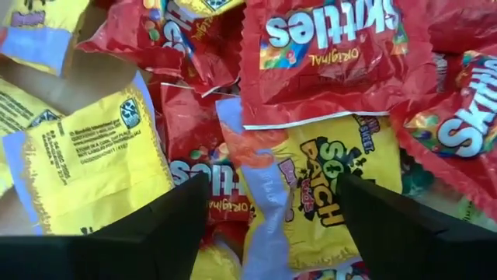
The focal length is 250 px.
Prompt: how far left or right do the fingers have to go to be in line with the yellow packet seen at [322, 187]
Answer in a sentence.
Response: The left/right gap between the gripper fingers and the yellow packet seen at [322, 187] measures 1.8 cm to the right.

